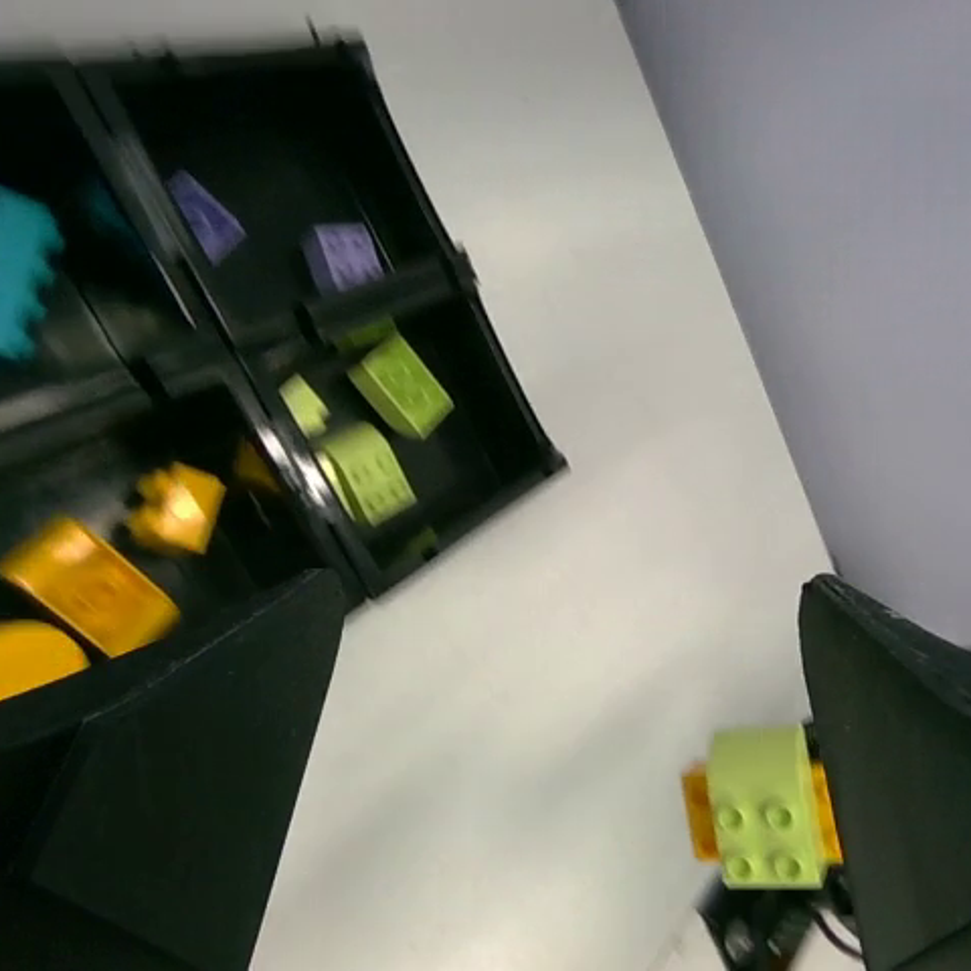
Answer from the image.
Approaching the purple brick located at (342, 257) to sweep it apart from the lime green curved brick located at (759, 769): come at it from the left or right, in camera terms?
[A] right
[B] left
A
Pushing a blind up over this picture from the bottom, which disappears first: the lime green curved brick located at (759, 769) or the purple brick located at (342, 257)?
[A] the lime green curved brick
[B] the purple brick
A
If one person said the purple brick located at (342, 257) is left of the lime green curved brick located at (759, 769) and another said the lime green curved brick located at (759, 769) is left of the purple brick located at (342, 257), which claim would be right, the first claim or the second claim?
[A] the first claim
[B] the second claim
A
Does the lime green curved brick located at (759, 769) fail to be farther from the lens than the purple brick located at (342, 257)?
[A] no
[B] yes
B
